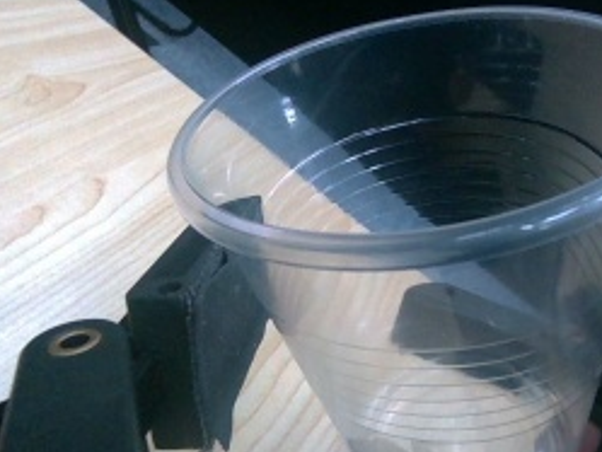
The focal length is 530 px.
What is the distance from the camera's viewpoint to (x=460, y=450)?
82mm

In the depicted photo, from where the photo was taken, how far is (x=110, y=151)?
0.980 ft

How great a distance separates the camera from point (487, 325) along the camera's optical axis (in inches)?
2.51

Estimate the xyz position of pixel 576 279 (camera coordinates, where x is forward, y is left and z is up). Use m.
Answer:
(0.061, -0.034, -0.007)

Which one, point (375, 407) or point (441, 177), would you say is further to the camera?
point (441, 177)

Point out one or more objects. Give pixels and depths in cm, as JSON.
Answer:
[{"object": "cup", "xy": [467, 172], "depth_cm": 12.5}]

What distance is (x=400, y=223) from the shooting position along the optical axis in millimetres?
136

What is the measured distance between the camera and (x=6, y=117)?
285 mm

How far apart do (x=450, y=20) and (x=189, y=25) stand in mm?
1438

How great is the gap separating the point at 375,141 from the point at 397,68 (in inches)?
0.75

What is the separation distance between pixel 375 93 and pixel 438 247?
7.4 centimetres

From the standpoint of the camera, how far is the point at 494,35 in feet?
0.329

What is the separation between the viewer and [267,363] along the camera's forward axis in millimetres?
249

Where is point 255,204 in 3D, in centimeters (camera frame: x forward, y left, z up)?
(9.6, 0.8, 0.4)

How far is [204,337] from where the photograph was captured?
0.256 ft

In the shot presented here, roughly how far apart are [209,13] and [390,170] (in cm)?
133.5

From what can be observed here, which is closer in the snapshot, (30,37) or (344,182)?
(344,182)

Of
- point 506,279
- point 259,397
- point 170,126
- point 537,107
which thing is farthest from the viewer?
point 170,126
